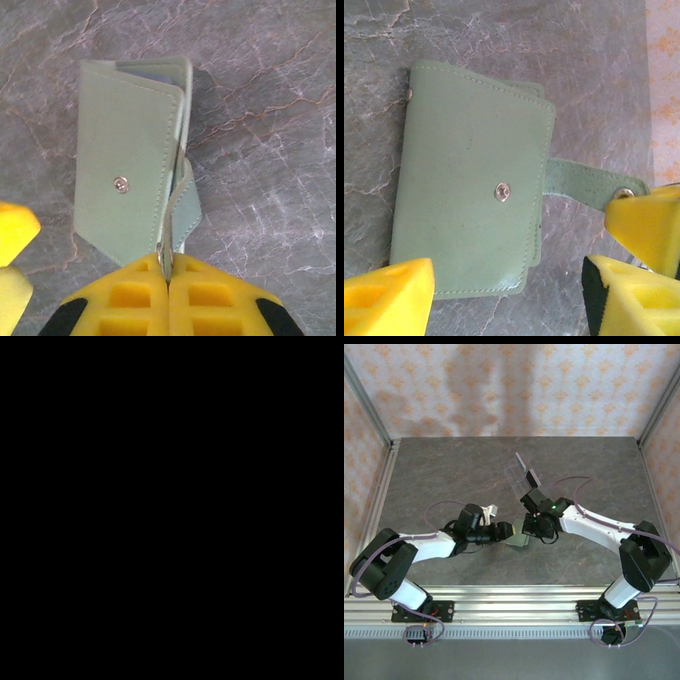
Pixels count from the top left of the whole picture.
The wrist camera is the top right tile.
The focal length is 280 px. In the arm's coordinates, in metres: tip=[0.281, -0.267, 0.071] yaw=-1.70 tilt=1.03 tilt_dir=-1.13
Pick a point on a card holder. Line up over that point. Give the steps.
Card holder: at (472, 182)
Spot straight below the gripper: (419, 249)
Gap right in the picture ≈ 0.020 m
Gap up in the picture ≈ 0.029 m
Picture right, in the arm's axes = (cos(yaw), sin(yaw)) = (cos(-1.70), sin(-1.70)) = (-0.129, -0.992)
Picture up, in the arm's axes = (-sin(yaw), cos(yaw)) = (0.992, -0.129)
Move = gap right · picture right + gap up · picture up = 0.020 · (-0.129, -0.992) + 0.029 · (0.992, -0.129) = (0.026, -0.024) m
New position = tip + move = (0.281, -0.267) + (0.026, -0.024) = (0.307, -0.291) m
Distance to move = √(0.026² + (-0.024)²) = 0.035 m
Lined up before moving (within 0.02 m)? 0.035 ≥ 0.02, so no
